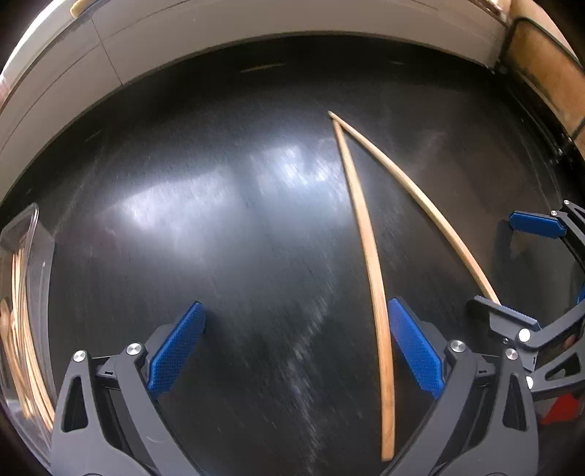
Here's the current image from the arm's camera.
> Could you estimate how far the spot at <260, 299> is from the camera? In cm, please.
Roughly 11.3 centimeters.
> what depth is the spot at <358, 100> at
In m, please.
Roughly 0.178 meters.
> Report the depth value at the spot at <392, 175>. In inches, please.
Roughly 5.6 inches.
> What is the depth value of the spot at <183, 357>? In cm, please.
Roughly 8.1 centimeters.
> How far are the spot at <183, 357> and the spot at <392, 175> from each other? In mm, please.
Roughly 165 millimeters.
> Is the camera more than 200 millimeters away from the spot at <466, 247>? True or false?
False.
